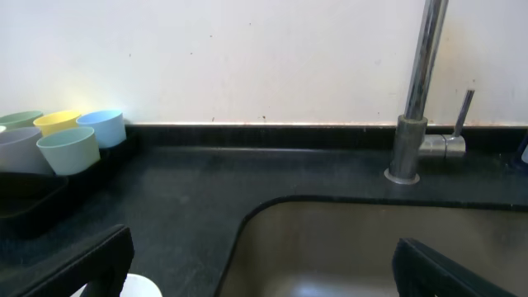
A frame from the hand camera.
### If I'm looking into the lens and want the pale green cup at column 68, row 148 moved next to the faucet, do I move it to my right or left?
left

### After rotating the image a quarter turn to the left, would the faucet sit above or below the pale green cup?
above

